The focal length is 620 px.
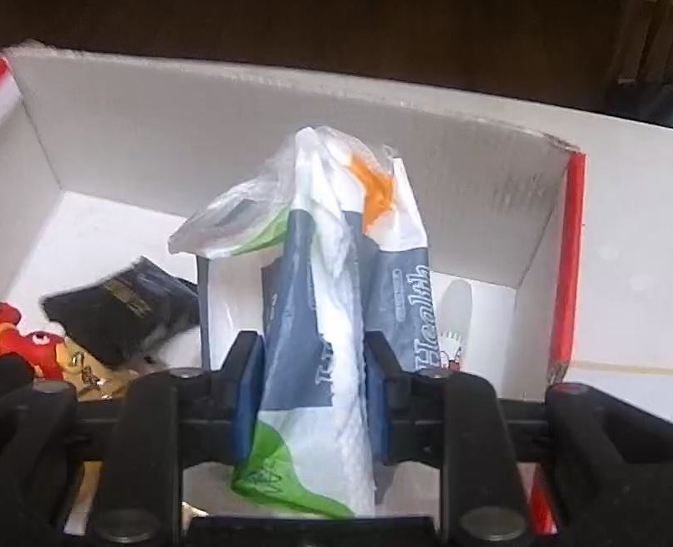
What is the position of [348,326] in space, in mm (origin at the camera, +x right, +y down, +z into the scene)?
(2, 11, 129)

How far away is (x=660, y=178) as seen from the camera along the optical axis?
1.183ft

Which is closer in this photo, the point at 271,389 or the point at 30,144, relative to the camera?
the point at 271,389

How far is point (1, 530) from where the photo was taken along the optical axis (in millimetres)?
53

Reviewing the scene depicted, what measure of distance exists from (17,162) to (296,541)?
30.9 centimetres

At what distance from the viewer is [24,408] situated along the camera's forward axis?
8.3 centimetres

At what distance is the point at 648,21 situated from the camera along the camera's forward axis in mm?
812

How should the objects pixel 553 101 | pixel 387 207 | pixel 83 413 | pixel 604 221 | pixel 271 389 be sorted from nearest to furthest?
pixel 83 413 → pixel 271 389 → pixel 387 207 → pixel 604 221 → pixel 553 101

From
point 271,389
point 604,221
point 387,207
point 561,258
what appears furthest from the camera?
point 604,221

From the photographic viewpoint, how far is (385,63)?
1.481 metres

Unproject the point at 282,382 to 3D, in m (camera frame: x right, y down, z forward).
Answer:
(-0.011, 0.022, 0.124)

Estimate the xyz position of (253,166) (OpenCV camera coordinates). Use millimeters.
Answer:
(-40, -51, 294)

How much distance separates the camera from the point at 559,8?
1609 millimetres

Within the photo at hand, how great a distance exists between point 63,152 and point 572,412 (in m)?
0.313

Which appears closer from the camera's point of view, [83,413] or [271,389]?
[83,413]

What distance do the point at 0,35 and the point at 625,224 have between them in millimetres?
1866

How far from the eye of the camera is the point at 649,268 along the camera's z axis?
32.6 centimetres

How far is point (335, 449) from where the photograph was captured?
12.2 cm

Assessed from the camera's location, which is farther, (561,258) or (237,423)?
(561,258)

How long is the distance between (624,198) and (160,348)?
0.279 m

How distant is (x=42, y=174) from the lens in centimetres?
32.8

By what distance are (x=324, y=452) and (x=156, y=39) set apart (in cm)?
165.2

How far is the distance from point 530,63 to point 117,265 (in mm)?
1410
